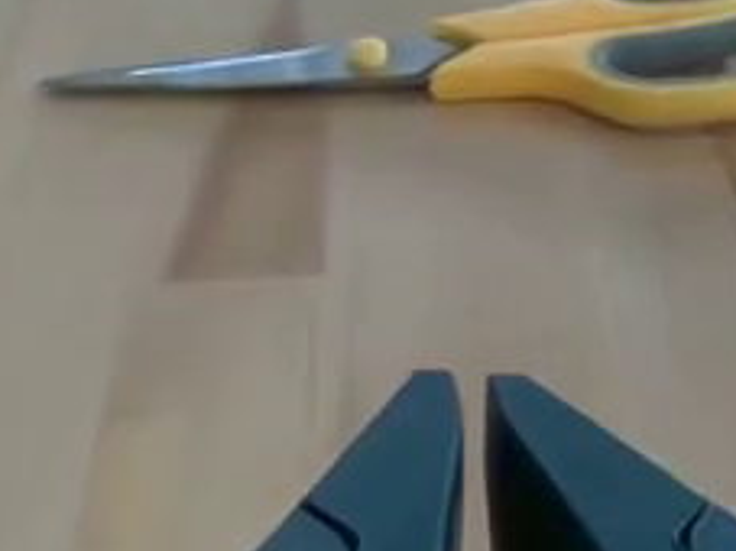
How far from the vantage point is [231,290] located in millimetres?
201

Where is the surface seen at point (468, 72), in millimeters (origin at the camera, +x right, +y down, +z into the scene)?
(23, -46, 236)

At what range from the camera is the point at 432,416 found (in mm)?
93

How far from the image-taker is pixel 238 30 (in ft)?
0.890

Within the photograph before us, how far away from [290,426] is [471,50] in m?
0.106

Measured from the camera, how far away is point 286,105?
244mm

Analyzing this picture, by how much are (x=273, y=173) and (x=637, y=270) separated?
3.12 inches

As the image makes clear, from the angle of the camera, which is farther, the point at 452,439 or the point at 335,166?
the point at 335,166

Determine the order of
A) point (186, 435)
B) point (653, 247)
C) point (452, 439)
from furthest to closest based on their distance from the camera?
point (653, 247), point (186, 435), point (452, 439)

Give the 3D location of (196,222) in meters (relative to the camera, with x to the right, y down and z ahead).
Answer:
(-0.035, -0.011, 0.216)

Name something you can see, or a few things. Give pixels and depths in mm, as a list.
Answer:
- yellow-handled scissors [556, 43]: 236 mm

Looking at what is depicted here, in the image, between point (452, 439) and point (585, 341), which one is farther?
point (585, 341)

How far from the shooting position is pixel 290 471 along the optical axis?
0.556 feet

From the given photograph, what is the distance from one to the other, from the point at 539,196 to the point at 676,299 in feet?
0.124

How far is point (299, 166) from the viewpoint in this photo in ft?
0.743

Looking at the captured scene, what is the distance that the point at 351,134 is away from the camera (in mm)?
234

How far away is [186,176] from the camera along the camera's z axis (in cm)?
22.8

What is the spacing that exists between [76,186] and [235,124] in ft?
0.125
